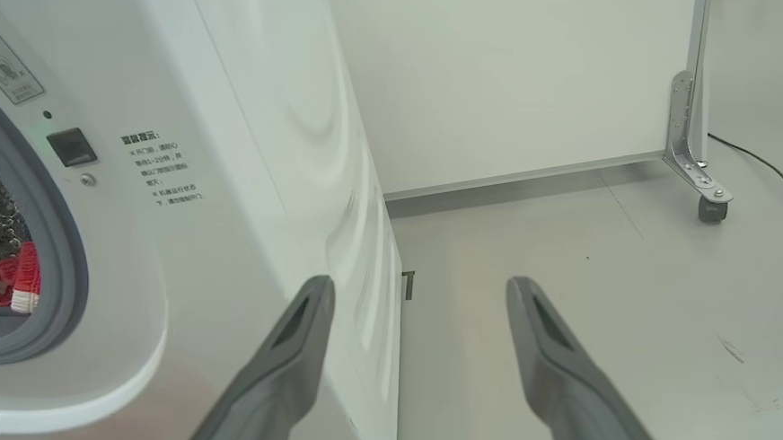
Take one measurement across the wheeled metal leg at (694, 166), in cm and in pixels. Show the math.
Real span ≈ 26.5 cm
Edges: (671, 93), (712, 222)
Span in pixels = √((712 − 671)² + (222 − 93)²) = 135 px
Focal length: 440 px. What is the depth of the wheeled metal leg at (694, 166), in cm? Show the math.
Distance = focal length × real span ÷ span in pixels = 440 × 26.5 ÷ 135 = 86.4 cm
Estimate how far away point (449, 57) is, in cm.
81.7
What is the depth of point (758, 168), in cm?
94.5
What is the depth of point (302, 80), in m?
0.439
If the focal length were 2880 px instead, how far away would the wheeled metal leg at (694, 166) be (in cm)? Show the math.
Distance = focal length × real span ÷ span in pixels = 2880 × 26.5 ÷ 135 = 565.3 cm
